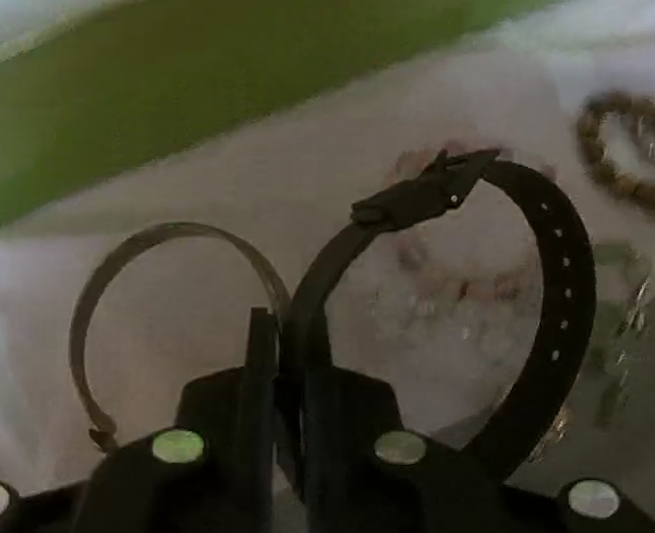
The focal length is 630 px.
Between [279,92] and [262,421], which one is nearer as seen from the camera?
[262,421]

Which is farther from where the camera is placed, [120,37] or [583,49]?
[583,49]

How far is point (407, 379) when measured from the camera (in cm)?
17.1

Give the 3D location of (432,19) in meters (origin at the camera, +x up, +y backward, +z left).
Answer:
(0.077, -0.185, -0.034)

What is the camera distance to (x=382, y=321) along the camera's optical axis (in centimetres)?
17.6

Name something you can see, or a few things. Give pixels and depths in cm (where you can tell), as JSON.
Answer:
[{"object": "black watch strap", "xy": [570, 271], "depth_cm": 12.9}, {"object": "silver bangle", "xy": [121, 292]}, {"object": "empty green box", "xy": [284, 51], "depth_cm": 16.9}]

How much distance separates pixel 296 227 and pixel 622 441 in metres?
0.117

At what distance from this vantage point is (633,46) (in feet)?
0.666

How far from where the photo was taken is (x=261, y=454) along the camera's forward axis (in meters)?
0.084

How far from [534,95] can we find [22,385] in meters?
0.188

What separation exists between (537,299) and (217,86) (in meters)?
0.112

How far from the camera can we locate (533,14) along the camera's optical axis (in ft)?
0.680

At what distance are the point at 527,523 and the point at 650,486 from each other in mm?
113

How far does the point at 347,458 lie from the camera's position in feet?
0.270

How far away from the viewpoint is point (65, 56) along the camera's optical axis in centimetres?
13.3

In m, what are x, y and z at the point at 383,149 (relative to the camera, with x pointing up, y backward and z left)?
(0.036, -0.193, -0.018)

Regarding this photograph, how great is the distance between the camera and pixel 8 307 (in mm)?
178

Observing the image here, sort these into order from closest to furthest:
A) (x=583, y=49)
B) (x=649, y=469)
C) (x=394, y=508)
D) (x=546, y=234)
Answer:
(x=394, y=508), (x=546, y=234), (x=649, y=469), (x=583, y=49)
